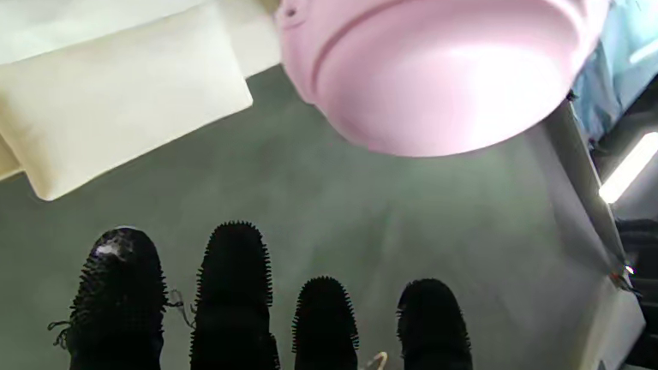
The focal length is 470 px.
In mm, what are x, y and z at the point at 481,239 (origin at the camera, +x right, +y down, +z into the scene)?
(328, 118, 1000)

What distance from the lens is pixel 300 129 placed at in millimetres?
743

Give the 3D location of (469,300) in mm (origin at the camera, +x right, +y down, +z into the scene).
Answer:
(281, 231, 923)

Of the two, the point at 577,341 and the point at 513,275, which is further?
the point at 577,341

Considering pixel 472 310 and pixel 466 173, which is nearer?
pixel 472 310

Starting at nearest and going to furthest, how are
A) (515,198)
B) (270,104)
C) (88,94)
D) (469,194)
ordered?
(88,94), (270,104), (469,194), (515,198)

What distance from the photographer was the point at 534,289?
108.8cm

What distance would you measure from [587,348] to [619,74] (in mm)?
1873

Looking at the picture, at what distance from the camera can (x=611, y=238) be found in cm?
140.1

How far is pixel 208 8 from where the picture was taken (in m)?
0.648

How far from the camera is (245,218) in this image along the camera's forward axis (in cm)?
66.4

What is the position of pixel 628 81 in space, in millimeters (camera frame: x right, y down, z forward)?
(1630, -560, 2564)

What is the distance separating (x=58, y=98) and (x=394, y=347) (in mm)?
609

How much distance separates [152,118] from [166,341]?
277 millimetres

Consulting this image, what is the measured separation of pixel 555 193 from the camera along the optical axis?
127.2 centimetres

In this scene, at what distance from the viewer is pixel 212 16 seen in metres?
0.651

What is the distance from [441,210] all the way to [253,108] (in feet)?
1.454

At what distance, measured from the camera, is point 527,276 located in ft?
3.561

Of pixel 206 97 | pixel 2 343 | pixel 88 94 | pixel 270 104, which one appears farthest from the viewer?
pixel 270 104

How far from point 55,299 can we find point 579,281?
4.054 ft

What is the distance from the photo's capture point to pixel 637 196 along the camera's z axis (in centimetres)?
339.9

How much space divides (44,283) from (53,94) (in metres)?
0.207

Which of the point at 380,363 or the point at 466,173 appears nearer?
the point at 380,363
